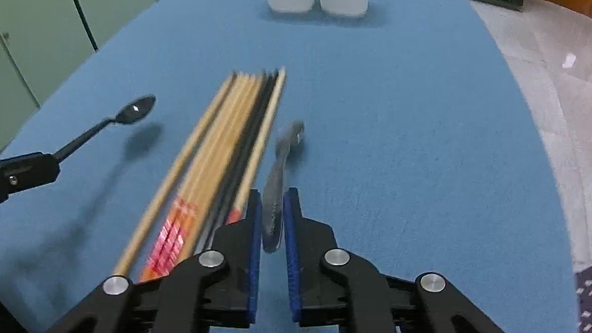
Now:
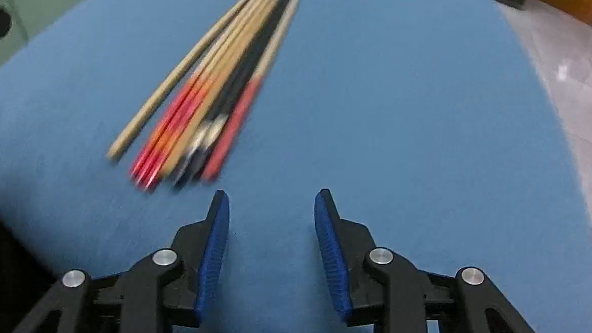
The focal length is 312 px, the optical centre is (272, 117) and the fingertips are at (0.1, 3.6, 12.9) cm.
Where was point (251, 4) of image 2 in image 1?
[235, 90]
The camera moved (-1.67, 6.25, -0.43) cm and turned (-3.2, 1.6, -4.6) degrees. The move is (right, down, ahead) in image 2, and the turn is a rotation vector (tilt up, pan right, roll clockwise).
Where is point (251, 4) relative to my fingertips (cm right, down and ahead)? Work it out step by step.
Match in image 1: (235, 90)
Lens distortion: too large to triangulate
Depth by eye ≈ 29.5 cm
Right of the camera ≈ -2.0 cm
Down from the camera ≈ -11.3 cm
From the fingertips = (right, down, depth) − fingertips = (-2.0, -11.3, 29.5) − (0.1, 3.6, 12.9) = (-2.1, -14.9, 16.6) cm
Between the fingers? no
